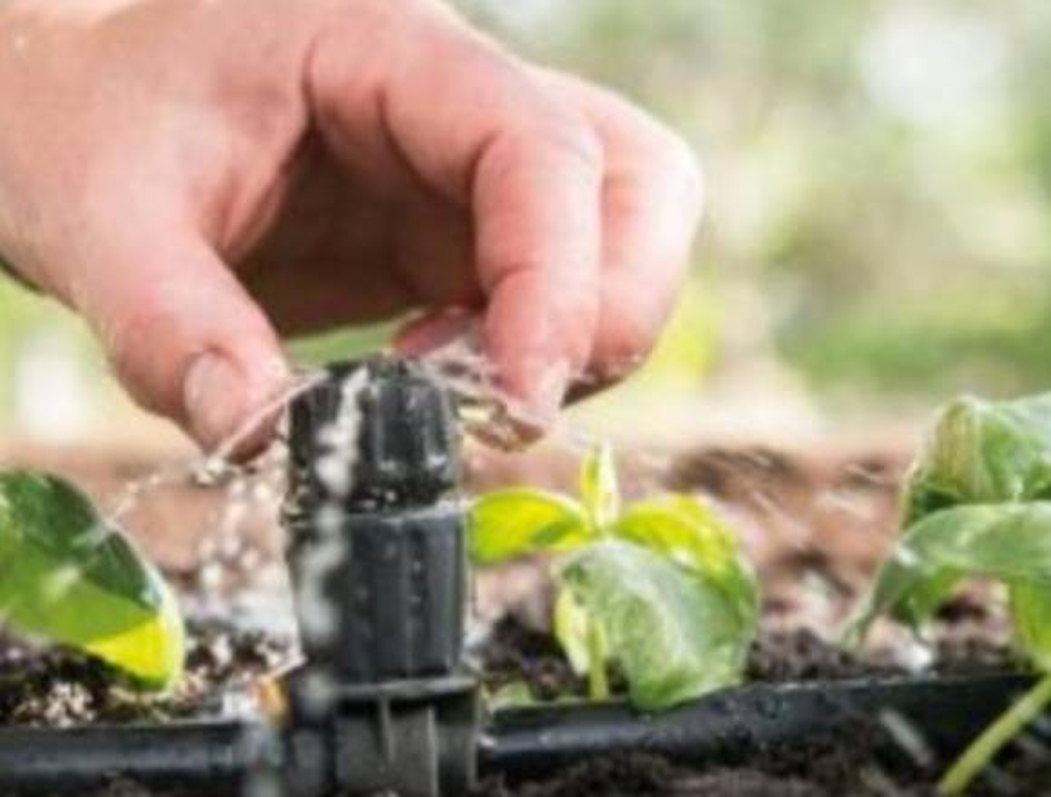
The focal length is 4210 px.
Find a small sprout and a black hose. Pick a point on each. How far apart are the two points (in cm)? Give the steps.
Small sprout: at (631, 584), depth ~ 85.8 cm
Black hose: at (752, 723), depth ~ 86.5 cm
Gap across the image ~ 3.8 cm
Depth gap = 86.5 - 85.8 = 0.7 cm
Straight-line distance = sqrt(gap across the image**2 + depth gap**2) = sqrt(3.8**2 + 0.7**2) = 3.9 cm
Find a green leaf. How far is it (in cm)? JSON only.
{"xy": [658, 622], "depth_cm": 85.4}
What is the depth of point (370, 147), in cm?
102.9
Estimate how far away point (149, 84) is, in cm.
96.8
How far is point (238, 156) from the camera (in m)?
0.984
